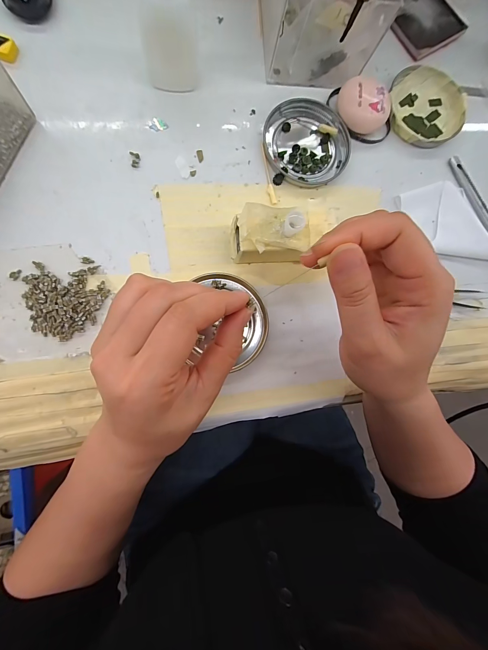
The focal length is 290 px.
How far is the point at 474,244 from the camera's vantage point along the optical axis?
27.4 cm

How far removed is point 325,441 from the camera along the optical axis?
0.407 meters

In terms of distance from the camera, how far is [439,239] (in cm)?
27.6

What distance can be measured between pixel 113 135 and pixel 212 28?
13.9cm

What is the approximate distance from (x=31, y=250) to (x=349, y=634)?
0.313m

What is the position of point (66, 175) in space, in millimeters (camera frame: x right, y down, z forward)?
(-145, -122, 238)

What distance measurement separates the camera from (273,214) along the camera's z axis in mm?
223

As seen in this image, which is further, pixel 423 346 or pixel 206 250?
pixel 206 250

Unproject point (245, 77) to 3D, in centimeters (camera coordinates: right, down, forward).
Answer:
(0.2, -22.7, 26.8)

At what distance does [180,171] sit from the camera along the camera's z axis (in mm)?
251

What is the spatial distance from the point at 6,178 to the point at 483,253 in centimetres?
41.8

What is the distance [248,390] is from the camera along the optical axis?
0.822 ft

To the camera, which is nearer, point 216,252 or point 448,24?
point 216,252

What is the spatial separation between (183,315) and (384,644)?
0.180m

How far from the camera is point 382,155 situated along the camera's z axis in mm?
281

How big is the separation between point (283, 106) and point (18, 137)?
22.0cm

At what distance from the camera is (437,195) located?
28.1 cm

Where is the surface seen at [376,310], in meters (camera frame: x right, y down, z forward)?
(0.069, -0.008, 0.152)

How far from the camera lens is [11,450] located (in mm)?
213

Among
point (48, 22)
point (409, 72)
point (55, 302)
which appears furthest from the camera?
point (409, 72)

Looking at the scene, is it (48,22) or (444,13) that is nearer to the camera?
(48,22)

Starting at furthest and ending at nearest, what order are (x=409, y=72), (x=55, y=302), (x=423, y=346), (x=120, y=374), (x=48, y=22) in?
(x=409, y=72), (x=48, y=22), (x=55, y=302), (x=423, y=346), (x=120, y=374)

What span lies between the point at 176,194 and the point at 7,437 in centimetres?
22.5
